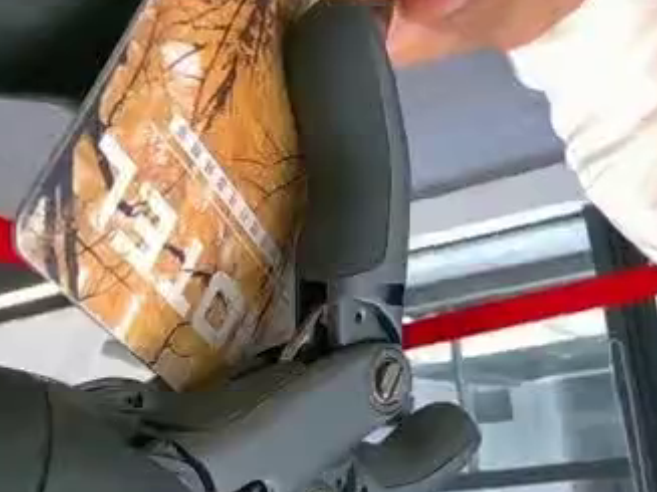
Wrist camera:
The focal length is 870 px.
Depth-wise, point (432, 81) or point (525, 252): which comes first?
point (432, 81)
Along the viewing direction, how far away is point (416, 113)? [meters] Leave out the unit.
2.84
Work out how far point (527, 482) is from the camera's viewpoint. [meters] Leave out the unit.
3.62
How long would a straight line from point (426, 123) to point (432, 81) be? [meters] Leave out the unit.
0.32
